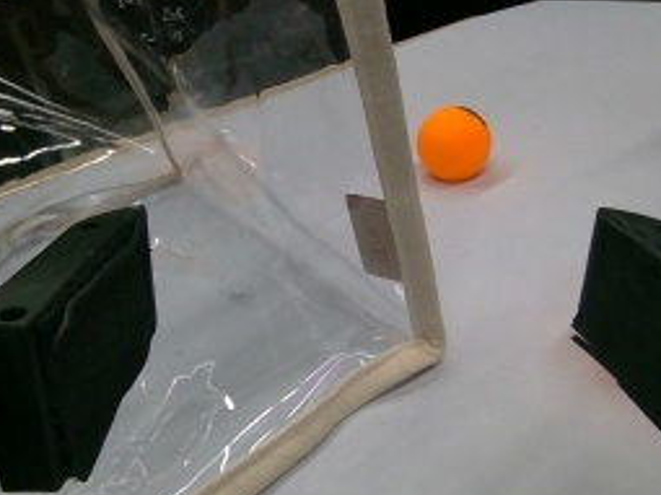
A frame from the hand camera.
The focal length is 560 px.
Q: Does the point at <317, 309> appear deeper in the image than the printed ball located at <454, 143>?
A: no
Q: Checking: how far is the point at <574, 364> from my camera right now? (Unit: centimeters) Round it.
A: about 19 cm
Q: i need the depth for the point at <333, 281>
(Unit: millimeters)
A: about 247 mm
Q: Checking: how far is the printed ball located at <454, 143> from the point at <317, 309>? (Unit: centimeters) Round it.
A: about 12 cm
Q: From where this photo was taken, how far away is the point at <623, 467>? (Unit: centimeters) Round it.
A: about 15 cm
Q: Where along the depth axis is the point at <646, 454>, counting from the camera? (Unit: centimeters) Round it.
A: about 15 cm
